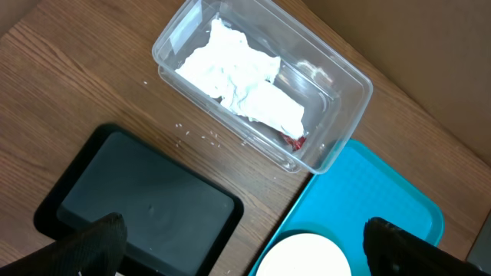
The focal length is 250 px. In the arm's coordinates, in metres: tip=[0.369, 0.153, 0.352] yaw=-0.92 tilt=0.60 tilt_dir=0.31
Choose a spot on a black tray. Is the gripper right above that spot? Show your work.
Black tray: at (121, 179)
Where the gripper would land: (201, 177)
Error right in the image ~ -0.132 m
Error up in the image ~ -0.003 m
Image right, in the arm's axes = (cos(yaw), sin(yaw)) = (cos(-0.92), sin(-0.92)) = (0.606, -0.796)
Image up, in the arm's axes = (-sin(yaw), cos(yaw)) = (0.796, 0.606)
Move = error right * image right + error up * image up = -0.132 * (0.606, -0.796) + (-0.003) * (0.796, 0.606) = (-0.082, 0.103) m
Target = tip + move = (0.369, 0.153) + (-0.082, 0.103) = (0.287, 0.256) m
Distance to move = sqrt((-0.082)**2 + 0.103**2) = 0.132 m
Lined up (within 0.02 m)? 0.132 >= 0.02, so no
